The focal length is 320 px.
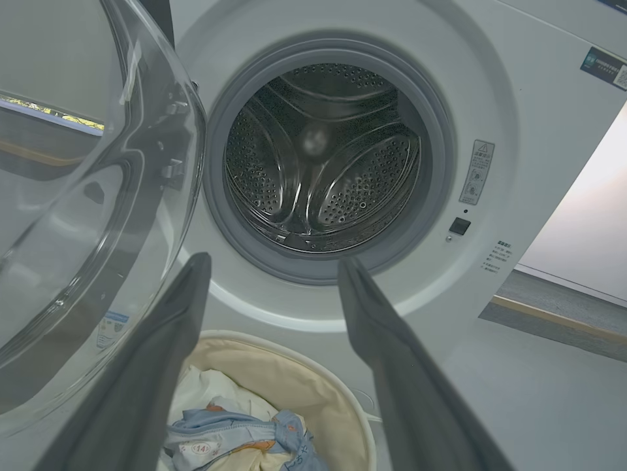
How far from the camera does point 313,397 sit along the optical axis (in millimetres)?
512

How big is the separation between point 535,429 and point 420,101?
0.934 m

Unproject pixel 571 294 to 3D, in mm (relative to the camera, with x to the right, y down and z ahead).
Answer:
(1154, 263, 1546)

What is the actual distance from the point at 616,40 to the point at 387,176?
0.461m

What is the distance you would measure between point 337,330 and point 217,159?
1.039 feet

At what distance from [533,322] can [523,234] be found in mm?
1096

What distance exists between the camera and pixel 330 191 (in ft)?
2.604

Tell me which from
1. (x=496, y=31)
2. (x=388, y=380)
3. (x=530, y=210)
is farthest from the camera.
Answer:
(x=530, y=210)

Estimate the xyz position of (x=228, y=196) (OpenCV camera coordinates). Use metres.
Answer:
(-0.121, -0.053, 0.442)

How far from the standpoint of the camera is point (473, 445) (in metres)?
0.058

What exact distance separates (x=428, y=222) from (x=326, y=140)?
368 mm

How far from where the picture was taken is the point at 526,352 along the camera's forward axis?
3.962 feet

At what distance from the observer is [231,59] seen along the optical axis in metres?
0.360

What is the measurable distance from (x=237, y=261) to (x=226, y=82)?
251mm

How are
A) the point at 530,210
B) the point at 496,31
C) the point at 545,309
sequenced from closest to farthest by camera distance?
the point at 496,31 → the point at 530,210 → the point at 545,309

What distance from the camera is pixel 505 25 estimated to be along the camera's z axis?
0.343 meters

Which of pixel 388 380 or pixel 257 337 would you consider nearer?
pixel 388 380

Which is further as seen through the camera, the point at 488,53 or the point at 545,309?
the point at 545,309

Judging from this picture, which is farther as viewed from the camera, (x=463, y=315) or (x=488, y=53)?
(x=463, y=315)

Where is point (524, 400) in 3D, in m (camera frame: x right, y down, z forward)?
(0.600, 0.470, 0.976)

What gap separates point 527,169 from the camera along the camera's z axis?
412 millimetres

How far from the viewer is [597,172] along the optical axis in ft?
4.563

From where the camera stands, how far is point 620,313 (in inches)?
60.78
